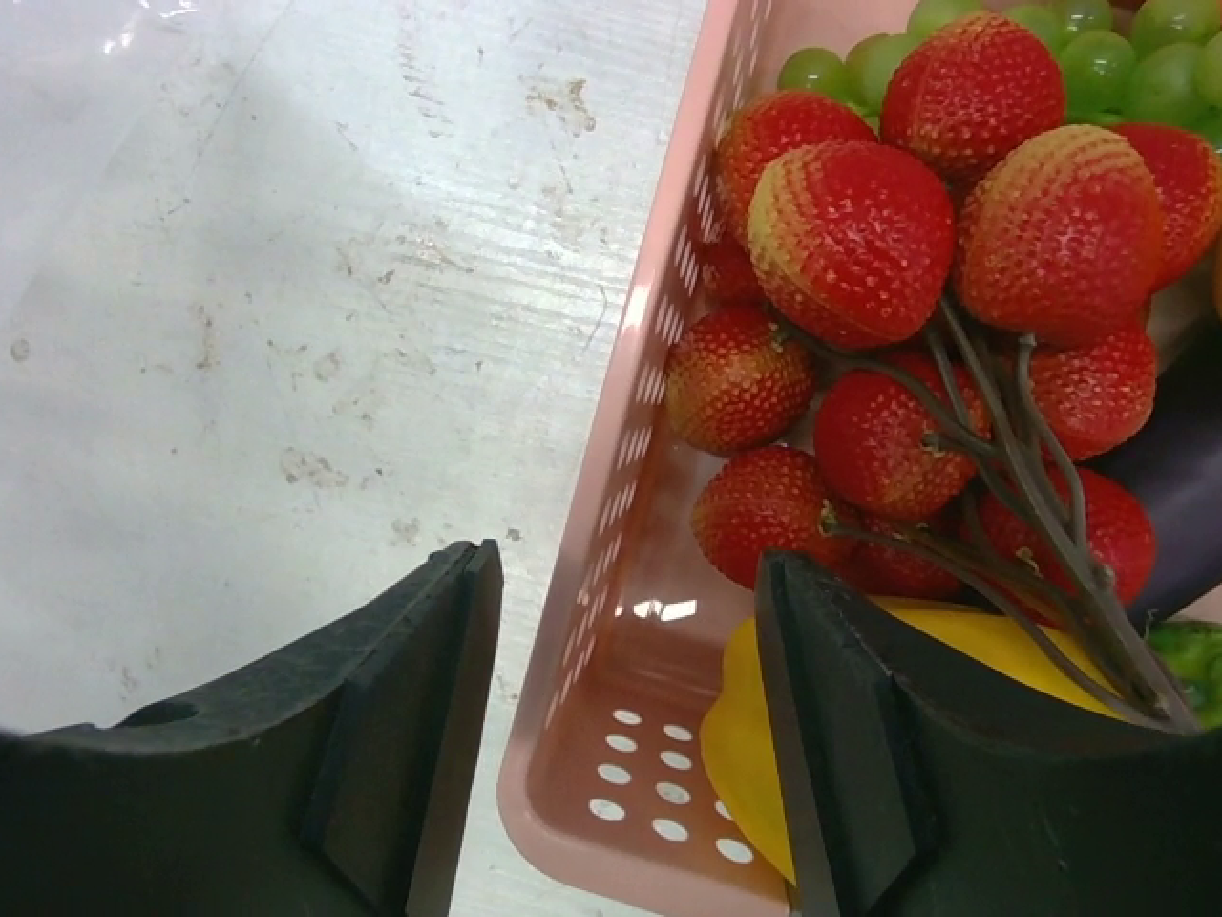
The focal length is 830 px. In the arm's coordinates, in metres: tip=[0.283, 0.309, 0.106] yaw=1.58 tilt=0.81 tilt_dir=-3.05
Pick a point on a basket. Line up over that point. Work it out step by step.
Basket: at (615, 820)
Where the gripper would land: (656, 498)
Error right in the image ≈ -0.004 m
Error up in the image ≈ -0.061 m
Image right, in the arm's axes = (cos(yaw), sin(yaw)) = (cos(1.58), sin(1.58)) = (-0.009, 1.000)
Image up, in the arm's axes = (-sin(yaw), cos(yaw)) = (-1.000, -0.009)
Move = error right · image right + error up · image up = -0.004 · (-0.009, 1.000) + (-0.061) · (-1.000, -0.009) = (0.061, -0.003) m
Goal = tip + move = (0.283, 0.309) + (0.061, -0.003) = (0.344, 0.306) m
Distance to move = √(0.061² + (-0.003)²) = 0.061 m
Lined up to begin with (within 0.02 m)? 0.061 ≥ 0.02, so no
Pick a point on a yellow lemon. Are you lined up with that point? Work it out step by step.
Yellow lemon: at (982, 635)
Where the gripper would land: (656, 498)
Error right in the image ≈ 0.069 m
Error up in the image ≈ -0.017 m
Image right, in the arm's axes = (cos(yaw), sin(yaw)) = (cos(1.58), sin(1.58)) = (-0.009, 1.000)
Image up, in the arm's axes = (-sin(yaw), cos(yaw)) = (-1.000, -0.009)
Move = error right · image right + error up · image up = 0.069 · (-0.009, 1.000) + (-0.017) · (-1.000, -0.009) = (0.016, 0.069) m
Goal = tip + move = (0.283, 0.309) + (0.016, 0.069) = (0.299, 0.378) m
Distance to move = √(0.016² + 0.069²) = 0.071 m
Lined up (within 0.02 m)? 0.071 ≥ 0.02, so no
